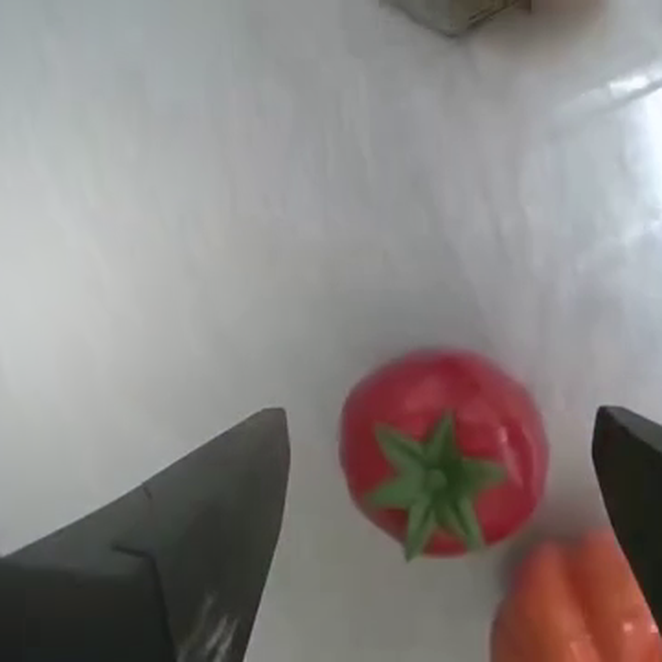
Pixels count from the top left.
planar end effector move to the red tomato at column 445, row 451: Right 0.008 m and down 0.037 m.
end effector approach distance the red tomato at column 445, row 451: 0.055 m.
